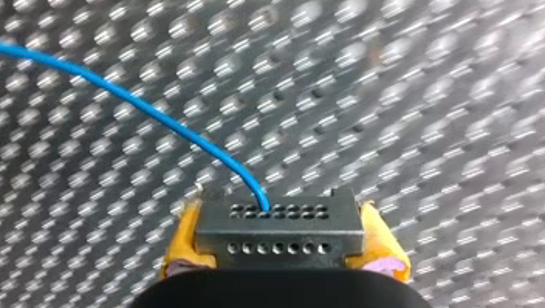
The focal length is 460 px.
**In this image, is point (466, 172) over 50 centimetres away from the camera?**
no

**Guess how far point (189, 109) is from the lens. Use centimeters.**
24 centimetres

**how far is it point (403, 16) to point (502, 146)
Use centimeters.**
8 centimetres

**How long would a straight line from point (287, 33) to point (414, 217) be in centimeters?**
12 centimetres

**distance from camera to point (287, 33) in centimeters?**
22 centimetres

